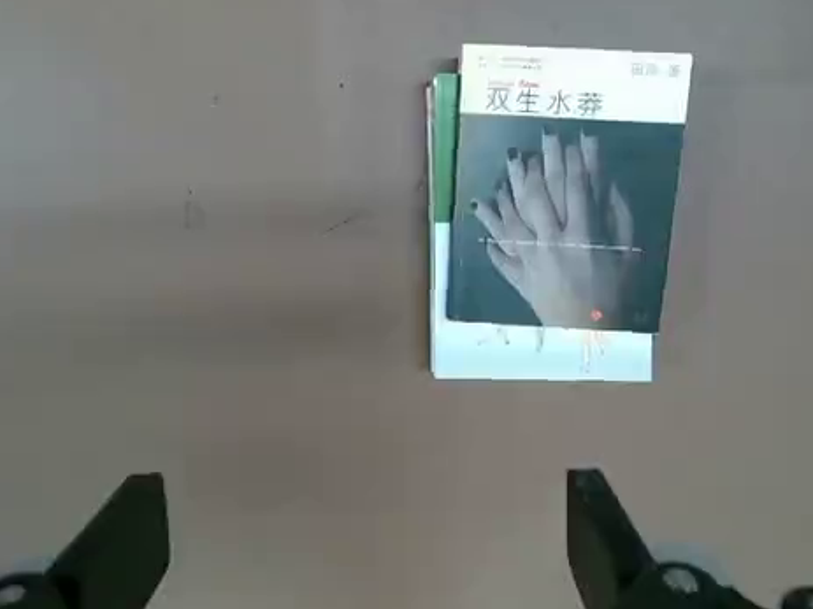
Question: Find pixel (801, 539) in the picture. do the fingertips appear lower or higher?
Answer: higher

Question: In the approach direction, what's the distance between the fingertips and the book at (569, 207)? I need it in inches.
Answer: 14.3 in

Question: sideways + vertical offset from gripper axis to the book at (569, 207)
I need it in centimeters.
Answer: 12.8 cm right; 3.4 cm up

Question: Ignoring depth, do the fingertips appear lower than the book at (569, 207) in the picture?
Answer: yes

